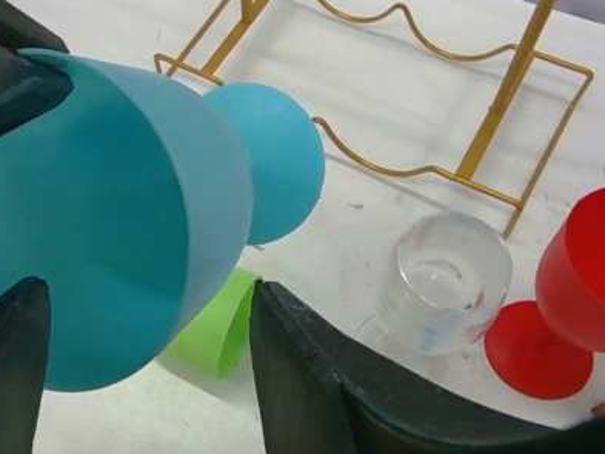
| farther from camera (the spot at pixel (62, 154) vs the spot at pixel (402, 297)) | The spot at pixel (402, 297). |
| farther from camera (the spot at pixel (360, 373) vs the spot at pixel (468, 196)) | The spot at pixel (468, 196). |
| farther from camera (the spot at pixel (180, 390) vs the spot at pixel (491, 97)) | The spot at pixel (491, 97). |
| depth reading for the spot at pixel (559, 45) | 68 centimetres. |
